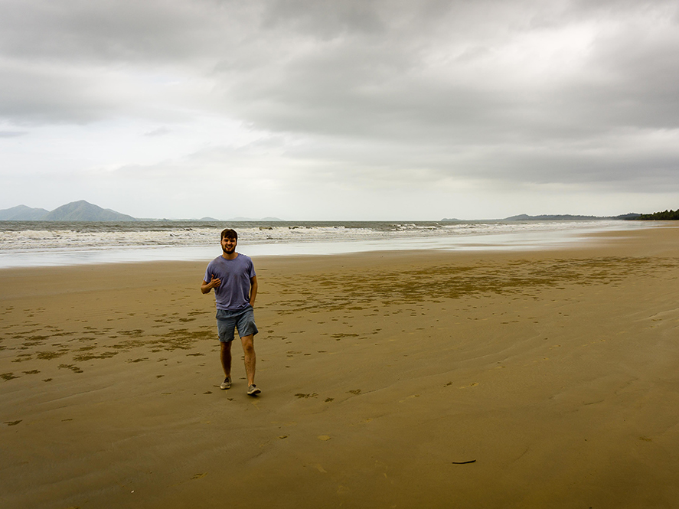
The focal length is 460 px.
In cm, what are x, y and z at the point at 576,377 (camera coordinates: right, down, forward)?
(273, 142, 503)

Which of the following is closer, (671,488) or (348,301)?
(671,488)

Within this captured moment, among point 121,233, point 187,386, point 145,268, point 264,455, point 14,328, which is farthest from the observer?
point 121,233

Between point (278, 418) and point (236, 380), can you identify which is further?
point (236, 380)

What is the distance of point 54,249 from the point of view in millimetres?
28968

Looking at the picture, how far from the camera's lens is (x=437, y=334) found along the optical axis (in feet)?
24.0

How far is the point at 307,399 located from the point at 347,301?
5.81 m

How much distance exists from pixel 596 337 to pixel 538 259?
44.3ft

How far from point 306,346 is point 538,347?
3.41m

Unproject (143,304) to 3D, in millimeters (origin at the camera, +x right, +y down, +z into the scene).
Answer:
(-4423, 1138, 10863)

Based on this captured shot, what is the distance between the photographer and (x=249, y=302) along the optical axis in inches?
210

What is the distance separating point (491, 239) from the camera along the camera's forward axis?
38.2 metres

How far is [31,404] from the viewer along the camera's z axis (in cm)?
511

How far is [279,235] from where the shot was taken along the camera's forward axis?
46.2m

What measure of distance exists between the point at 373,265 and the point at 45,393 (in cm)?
1381

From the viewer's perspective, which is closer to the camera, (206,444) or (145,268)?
(206,444)

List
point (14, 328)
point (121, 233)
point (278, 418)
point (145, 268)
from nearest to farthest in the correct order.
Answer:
point (278, 418) → point (14, 328) → point (145, 268) → point (121, 233)

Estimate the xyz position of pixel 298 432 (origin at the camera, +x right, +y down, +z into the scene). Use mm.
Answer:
(-351, 1591, 4117)

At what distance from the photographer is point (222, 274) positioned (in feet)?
17.2

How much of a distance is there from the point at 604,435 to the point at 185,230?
57291mm

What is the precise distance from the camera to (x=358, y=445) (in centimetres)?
381

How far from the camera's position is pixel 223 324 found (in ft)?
17.4

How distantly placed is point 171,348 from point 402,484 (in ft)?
16.0
